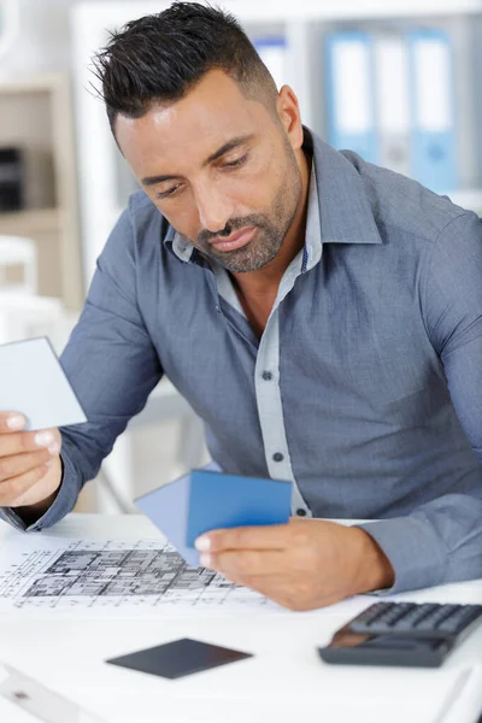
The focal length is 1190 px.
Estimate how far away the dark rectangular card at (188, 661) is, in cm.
105.4
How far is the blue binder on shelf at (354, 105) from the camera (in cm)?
353.7
